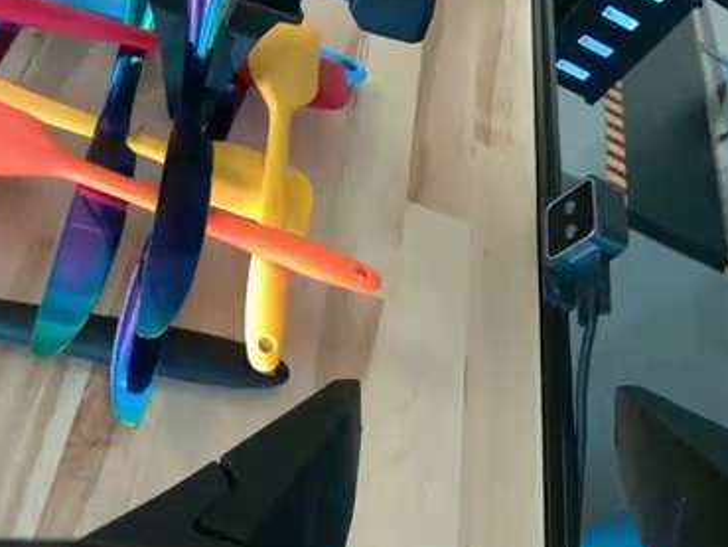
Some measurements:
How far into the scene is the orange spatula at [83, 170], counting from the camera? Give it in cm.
~27.1 cm.
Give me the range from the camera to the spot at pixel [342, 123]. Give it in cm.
~39.2 cm.
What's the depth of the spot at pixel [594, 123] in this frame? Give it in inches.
~77.6 in.
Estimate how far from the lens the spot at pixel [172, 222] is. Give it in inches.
~10.6 in.
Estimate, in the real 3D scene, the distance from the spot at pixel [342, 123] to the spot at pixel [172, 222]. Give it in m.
~0.156 m.
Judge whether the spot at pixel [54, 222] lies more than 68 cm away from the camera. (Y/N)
N.
